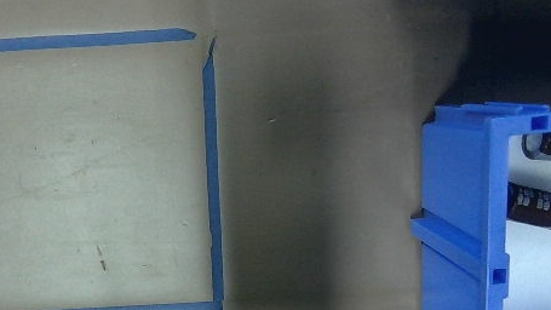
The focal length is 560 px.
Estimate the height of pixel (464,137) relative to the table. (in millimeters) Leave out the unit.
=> 82
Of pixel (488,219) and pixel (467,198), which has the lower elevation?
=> pixel (467,198)
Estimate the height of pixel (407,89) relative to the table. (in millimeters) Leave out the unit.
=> 0
